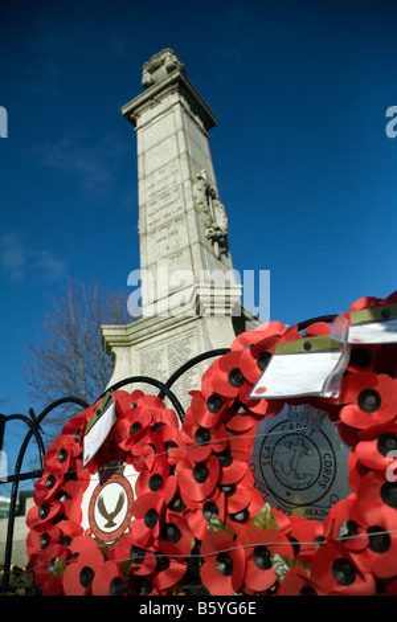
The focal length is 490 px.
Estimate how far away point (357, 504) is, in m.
0.483
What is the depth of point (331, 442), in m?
0.542
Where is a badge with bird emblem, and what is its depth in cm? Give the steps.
Pixel: (110, 507)
Opposite edges: (101, 540), (125, 465)
Apparent span = sqrt((125 - 101)^2 + (540 - 465)^2) = 79 px
Actual span: about 10.7 cm
Distance = focal length * actual span / apparent span = 490 * 10.7 / 79 = 66.4 cm
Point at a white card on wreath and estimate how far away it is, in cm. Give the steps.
Pixel: (98, 428)
Opposite edges: (84, 467), (113, 396)
Apparent span = sqrt((113 - 84)^2 + (467 - 396)^2) = 77 px
Actual span: about 10.8 cm
Distance = focal length * actual span / apparent span = 490 * 10.8 / 77 = 68.7 cm
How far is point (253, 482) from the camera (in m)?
0.567
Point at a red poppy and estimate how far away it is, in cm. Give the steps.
Pixel: (262, 556)
Opposite edges: (254, 593), (266, 530)
Apparent span = sqrt((266 - 254)^2 + (593 - 530)^2) = 64 px
Actual span: about 6.8 cm
Distance = focal length * actual span / apparent span = 490 * 6.8 / 64 = 52.1 cm
